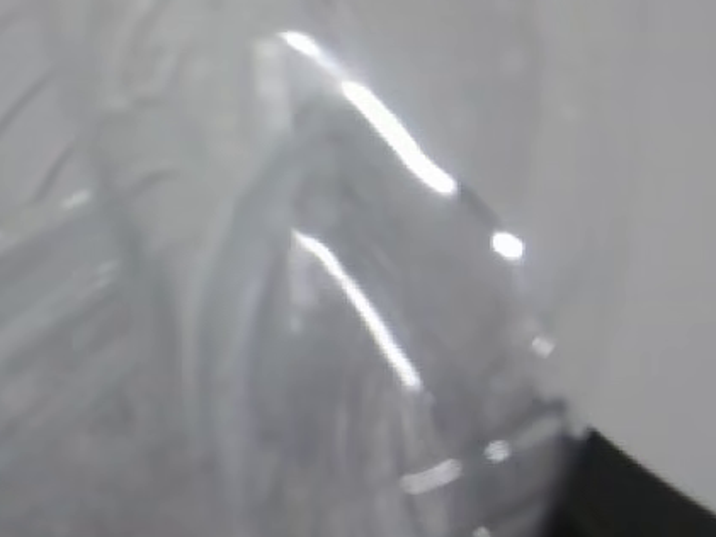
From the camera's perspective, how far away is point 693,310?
1.001ft

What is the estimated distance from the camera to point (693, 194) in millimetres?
311

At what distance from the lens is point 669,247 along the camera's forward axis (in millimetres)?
310

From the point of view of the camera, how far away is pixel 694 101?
0.314 m

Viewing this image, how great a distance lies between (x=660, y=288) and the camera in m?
0.309
